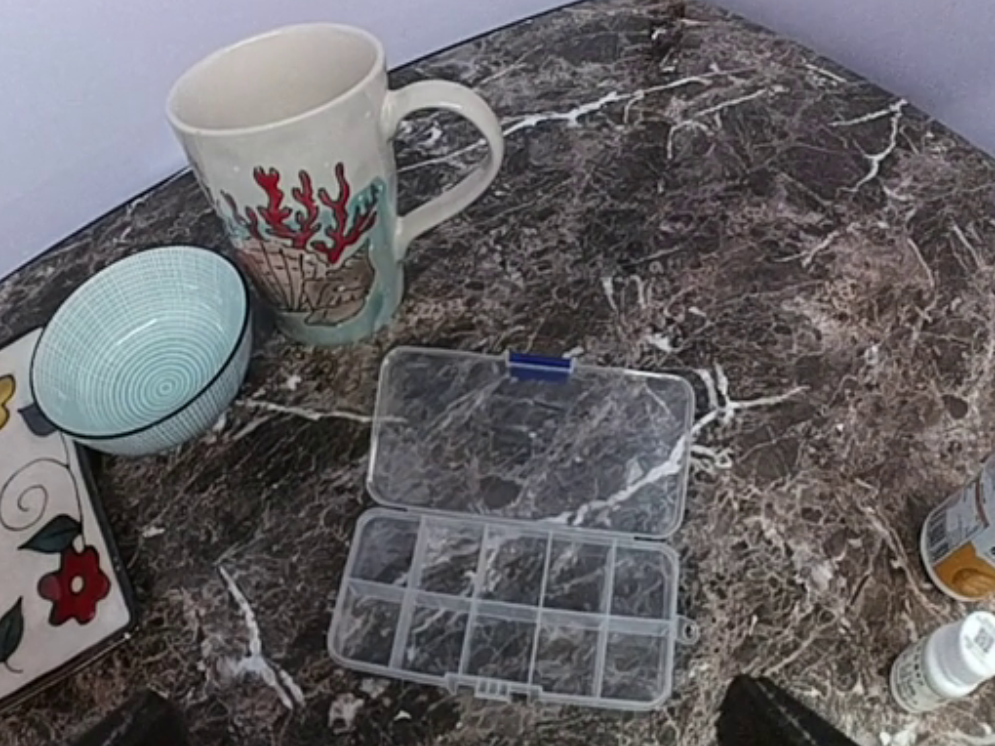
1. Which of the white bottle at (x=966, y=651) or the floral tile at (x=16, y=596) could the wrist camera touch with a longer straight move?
the floral tile
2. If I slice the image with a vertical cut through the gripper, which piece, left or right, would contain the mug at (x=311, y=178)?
left
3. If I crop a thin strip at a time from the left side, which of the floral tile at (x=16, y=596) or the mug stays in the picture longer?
the mug
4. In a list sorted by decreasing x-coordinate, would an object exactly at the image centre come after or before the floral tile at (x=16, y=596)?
before
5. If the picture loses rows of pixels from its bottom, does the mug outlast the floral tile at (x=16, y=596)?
yes
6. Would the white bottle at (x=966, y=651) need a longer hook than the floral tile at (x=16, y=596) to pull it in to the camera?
no
